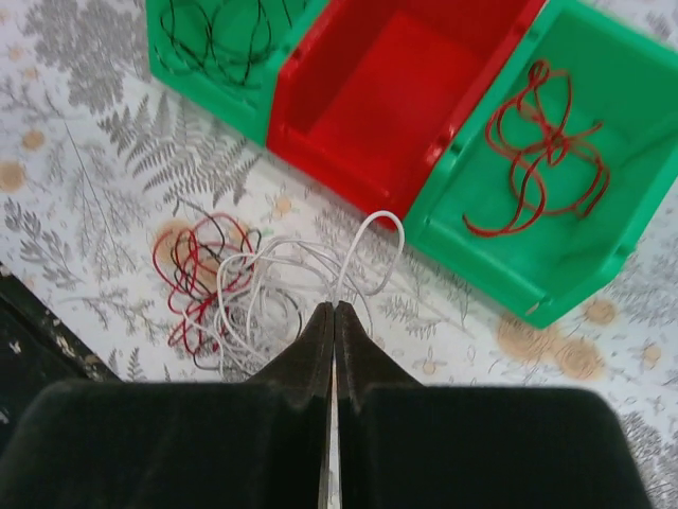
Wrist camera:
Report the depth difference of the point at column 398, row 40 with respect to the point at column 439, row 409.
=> By about 0.317 m.
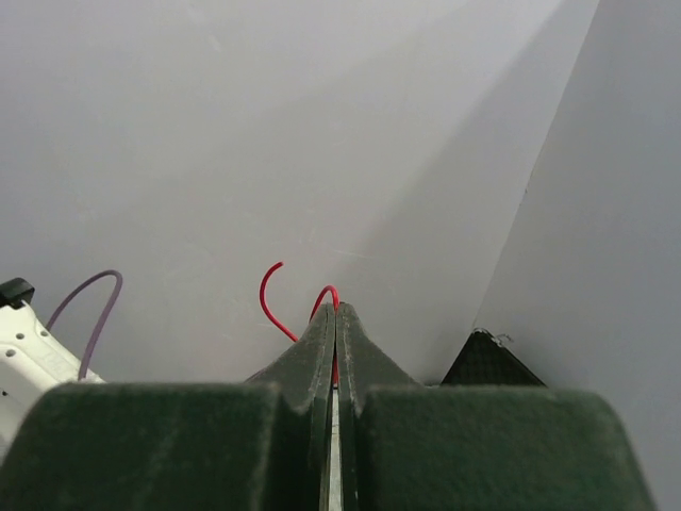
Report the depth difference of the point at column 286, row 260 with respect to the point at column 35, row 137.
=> By about 0.205 m.
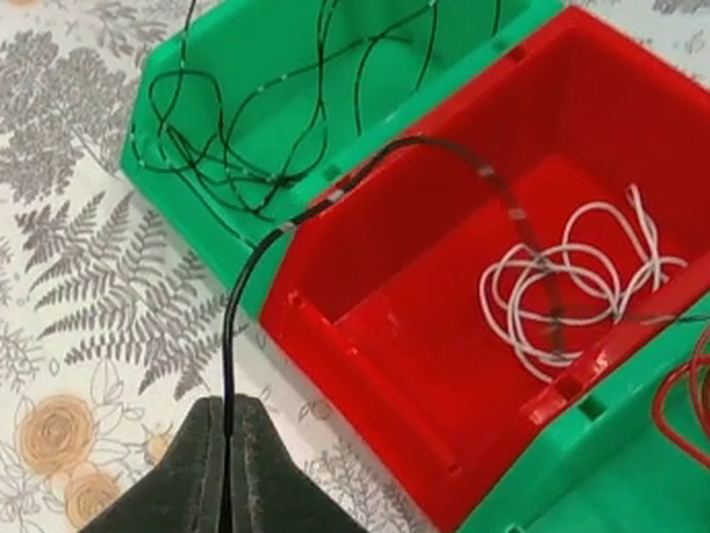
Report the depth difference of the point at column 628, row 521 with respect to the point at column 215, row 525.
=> By about 0.234 m.
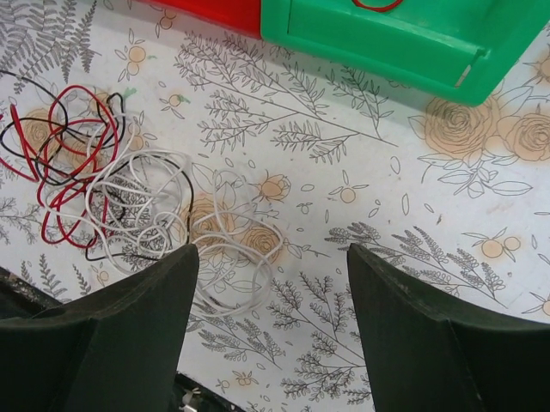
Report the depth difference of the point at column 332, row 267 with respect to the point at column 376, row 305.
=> By about 0.109 m.
